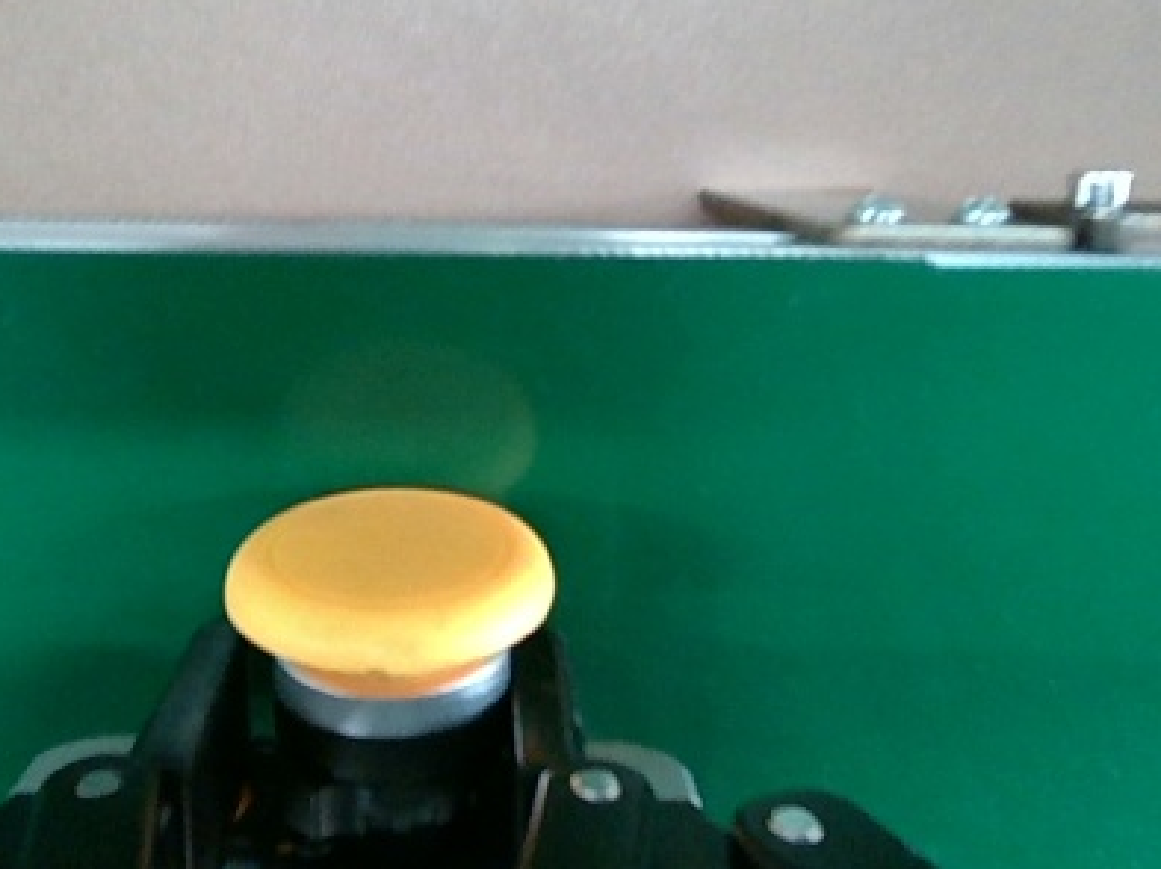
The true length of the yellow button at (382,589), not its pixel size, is 4.0 cm.
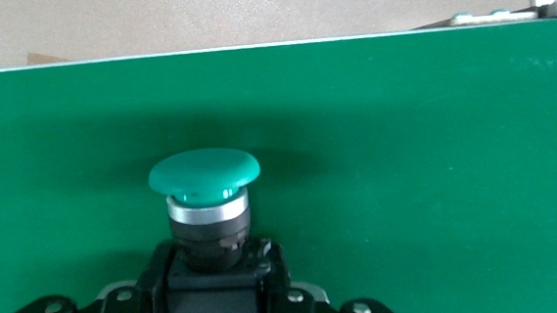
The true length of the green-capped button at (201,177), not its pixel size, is 3.8 cm.
